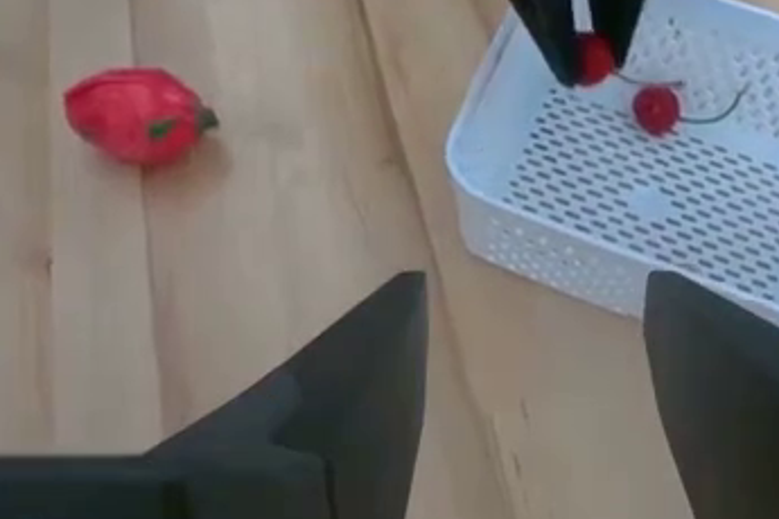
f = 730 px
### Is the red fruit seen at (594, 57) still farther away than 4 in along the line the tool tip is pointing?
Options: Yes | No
Yes

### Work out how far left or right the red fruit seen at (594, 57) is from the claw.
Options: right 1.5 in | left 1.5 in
right 1.5 in

